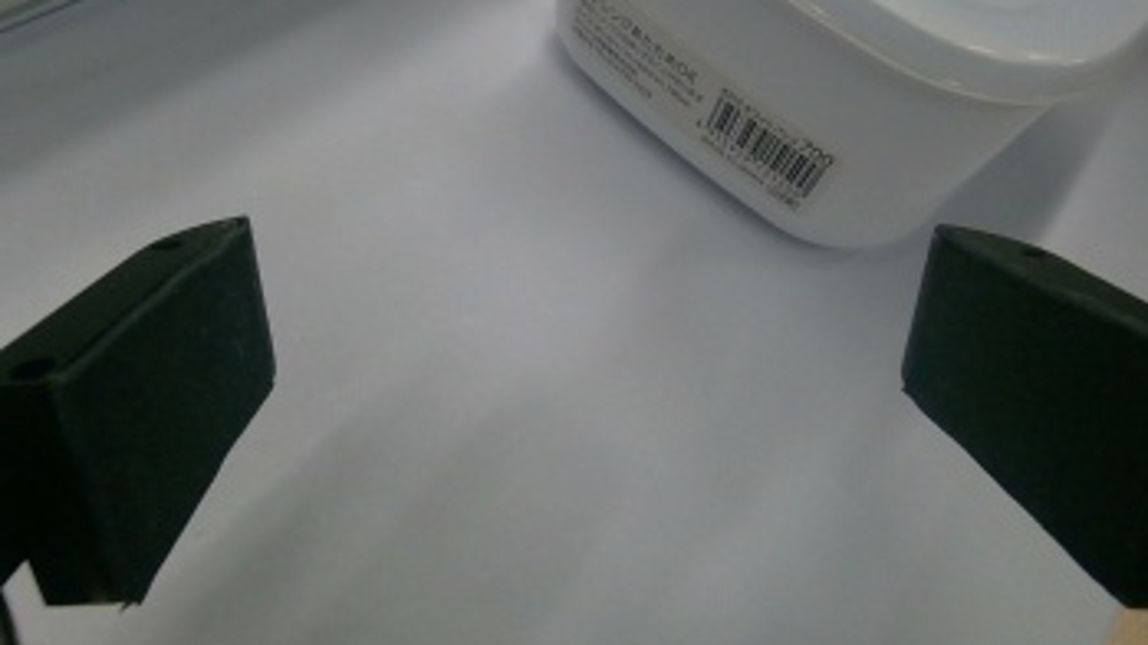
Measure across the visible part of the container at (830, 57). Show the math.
Physical span ≈ 10.4 cm
Opposite edges: (574, 60), (1116, 60)
Span in the image = 1116 - 574 = 542 px
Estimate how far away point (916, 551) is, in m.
0.13
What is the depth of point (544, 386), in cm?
14.0
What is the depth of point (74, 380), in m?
0.06
